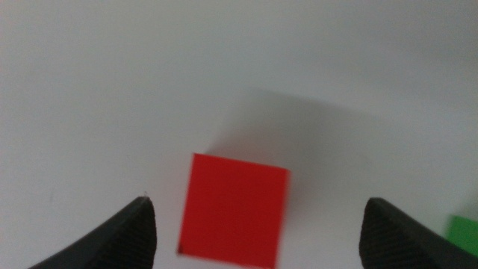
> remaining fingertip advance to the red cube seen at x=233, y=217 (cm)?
3.6 centimeters in the pointing direction.
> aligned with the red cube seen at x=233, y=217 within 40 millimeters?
yes
